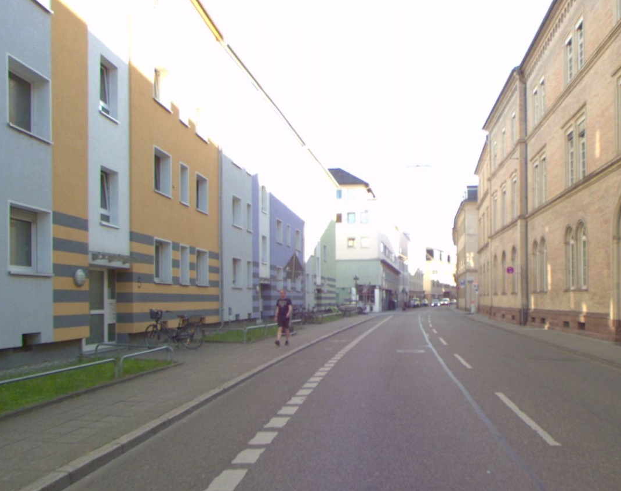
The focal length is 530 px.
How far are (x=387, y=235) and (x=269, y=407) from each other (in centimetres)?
6598

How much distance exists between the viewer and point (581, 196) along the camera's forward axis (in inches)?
770

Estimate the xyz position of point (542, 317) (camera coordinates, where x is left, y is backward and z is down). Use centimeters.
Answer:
(-1138, -2430, 346)

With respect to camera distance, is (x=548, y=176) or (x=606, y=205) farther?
(x=548, y=176)

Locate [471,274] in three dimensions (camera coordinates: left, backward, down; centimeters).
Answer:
(-1939, -6080, 342)

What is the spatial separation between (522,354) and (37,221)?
1274 centimetres

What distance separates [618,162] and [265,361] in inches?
490

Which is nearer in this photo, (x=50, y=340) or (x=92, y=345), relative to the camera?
(x=50, y=340)

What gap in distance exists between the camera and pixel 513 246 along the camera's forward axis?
30096 mm

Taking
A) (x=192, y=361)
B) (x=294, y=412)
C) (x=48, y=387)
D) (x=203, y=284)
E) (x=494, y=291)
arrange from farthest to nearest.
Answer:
(x=494, y=291), (x=203, y=284), (x=192, y=361), (x=48, y=387), (x=294, y=412)

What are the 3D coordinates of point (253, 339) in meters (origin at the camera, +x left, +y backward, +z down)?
(1.81, -17.74, 3.18)

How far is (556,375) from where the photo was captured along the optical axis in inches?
417

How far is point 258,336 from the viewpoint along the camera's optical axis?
781 inches

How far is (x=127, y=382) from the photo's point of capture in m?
9.96

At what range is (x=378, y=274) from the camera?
207ft

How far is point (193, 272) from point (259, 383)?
31.8 ft

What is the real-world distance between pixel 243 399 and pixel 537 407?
15.7 feet

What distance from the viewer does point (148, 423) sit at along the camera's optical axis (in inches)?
281

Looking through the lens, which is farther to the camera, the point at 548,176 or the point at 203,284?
the point at 548,176

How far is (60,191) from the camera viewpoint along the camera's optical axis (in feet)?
40.7

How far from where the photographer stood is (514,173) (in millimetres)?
29931

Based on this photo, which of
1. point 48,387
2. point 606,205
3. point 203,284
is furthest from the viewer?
point 203,284

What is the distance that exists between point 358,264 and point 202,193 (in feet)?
144
